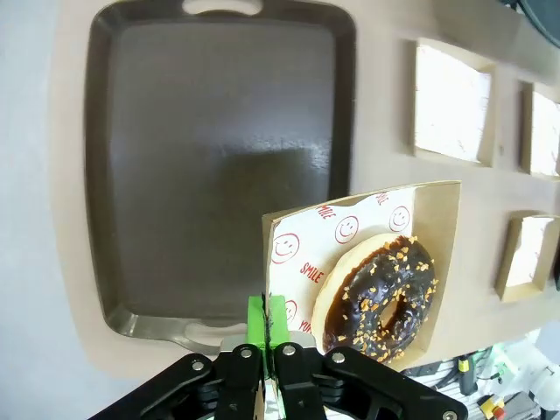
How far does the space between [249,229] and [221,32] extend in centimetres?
22.2

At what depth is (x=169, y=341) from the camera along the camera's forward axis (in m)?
0.35

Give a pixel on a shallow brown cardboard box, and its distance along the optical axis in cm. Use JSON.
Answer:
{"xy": [301, 236], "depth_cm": 15.8}

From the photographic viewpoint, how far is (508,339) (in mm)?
490

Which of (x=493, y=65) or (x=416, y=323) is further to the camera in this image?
(x=493, y=65)

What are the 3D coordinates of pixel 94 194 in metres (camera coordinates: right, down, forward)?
(-0.205, -0.025, 0.322)

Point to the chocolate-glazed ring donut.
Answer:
(377,297)

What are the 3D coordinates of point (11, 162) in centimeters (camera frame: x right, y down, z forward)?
(-33.2, -6.8, 29.9)

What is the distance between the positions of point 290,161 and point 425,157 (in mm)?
178

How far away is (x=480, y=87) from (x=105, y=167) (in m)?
0.48

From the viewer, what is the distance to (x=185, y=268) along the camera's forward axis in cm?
35.9

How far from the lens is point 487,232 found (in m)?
0.41

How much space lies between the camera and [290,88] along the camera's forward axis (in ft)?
1.06

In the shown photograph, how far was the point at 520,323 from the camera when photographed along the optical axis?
0.48m

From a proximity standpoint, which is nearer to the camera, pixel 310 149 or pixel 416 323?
pixel 416 323

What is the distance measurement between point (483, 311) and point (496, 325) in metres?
0.07

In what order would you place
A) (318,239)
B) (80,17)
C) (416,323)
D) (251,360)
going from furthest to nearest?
(80,17), (416,323), (318,239), (251,360)

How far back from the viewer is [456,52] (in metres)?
0.32

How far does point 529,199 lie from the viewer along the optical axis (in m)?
0.41
